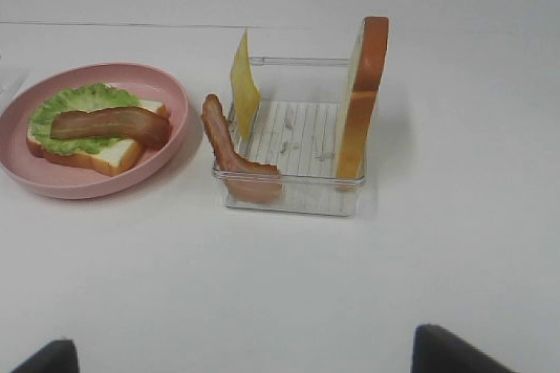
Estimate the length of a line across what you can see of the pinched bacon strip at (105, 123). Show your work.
True span ~ 12.0 cm
Opposite edges: (55, 119), (171, 130)
Apparent span = sqrt((171 - 55)**2 + (130 - 119)**2) = 117 px
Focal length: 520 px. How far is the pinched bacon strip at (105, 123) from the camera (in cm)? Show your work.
Distance = focal length * true span / apparent span = 520 * 12.0 / 117 = 53.3 cm
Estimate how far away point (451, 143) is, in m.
0.529
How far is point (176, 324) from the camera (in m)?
0.413
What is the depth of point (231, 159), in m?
0.461
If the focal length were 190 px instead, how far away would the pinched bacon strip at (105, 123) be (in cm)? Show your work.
Distance = focal length * true span / apparent span = 190 * 12.0 / 117 = 19.5 cm
